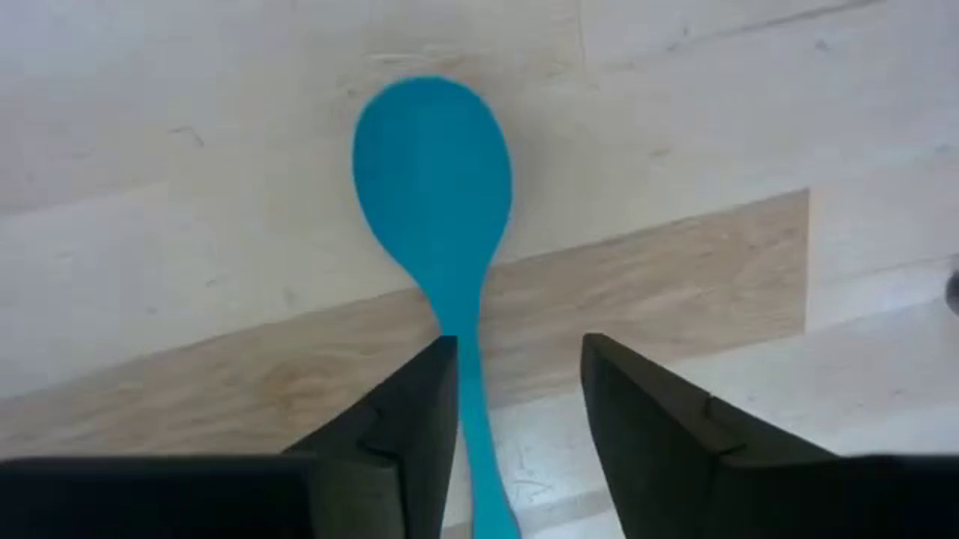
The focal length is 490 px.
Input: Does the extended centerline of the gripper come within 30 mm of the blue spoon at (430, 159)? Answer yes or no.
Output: no
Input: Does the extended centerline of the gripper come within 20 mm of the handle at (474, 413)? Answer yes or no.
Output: no
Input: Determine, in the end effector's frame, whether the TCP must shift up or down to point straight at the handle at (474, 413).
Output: down
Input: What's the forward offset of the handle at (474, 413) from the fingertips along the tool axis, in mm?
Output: 28 mm
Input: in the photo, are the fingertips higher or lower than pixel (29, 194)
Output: lower
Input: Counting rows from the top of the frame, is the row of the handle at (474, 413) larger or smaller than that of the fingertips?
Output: larger
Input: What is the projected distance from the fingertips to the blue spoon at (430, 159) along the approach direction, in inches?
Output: 0.9 in
